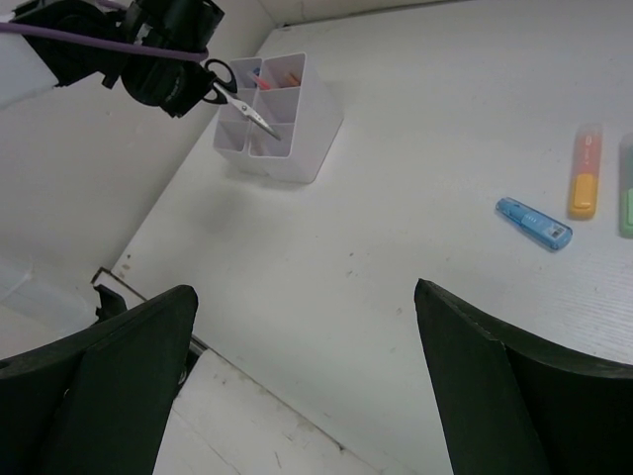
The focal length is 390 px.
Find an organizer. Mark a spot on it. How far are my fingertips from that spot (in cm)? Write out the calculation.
Where the fingertips would meet: at (304, 291), depth ≈ 14.9 cm
Organizer: at (304, 114), depth ≈ 58.4 cm
Ahead = object depth - fingertip depth = 58.4 - 14.9 = 43.5 cm
Right of the fingertips ≈ -1.6 cm
Down from the fingertips ≈ -20.8 cm
Straight-line distance = √(ahead² + right² + down²) = √(43.5² + (-1.6)² + (-20.8)²) = 48.2 cm
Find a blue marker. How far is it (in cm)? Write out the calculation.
Position in the image: (539, 227)
Edges: (496, 206), (568, 242)
Apparent size = √((568 - 496)² + (242 - 206)²) = 80 px
True size ≈ 8.4 cm
Depth = focal length · true size / apparent size = 390 · 8.4 / 80 = 41.0 cm
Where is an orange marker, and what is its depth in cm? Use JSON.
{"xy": [584, 198], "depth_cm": 39.7}
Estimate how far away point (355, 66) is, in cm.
72.4
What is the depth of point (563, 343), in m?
0.36
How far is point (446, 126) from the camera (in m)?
0.55
